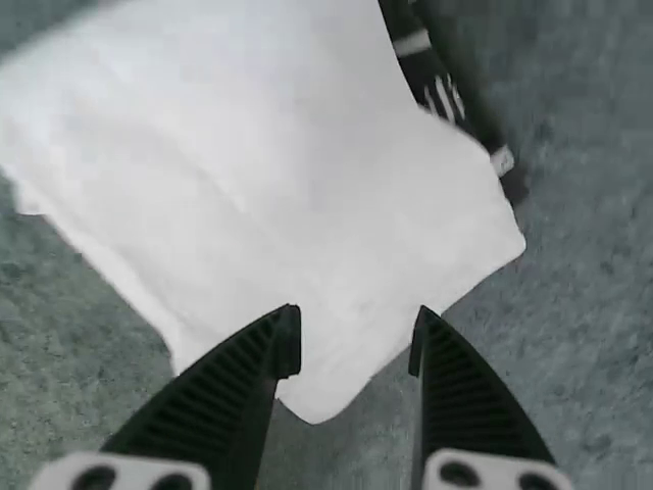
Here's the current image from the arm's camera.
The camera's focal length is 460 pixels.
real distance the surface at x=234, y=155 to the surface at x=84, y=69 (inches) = 2.2
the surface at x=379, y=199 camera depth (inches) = 7.1
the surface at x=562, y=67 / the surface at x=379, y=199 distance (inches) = 5.0
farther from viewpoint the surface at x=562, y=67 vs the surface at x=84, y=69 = surface at x=562, y=67
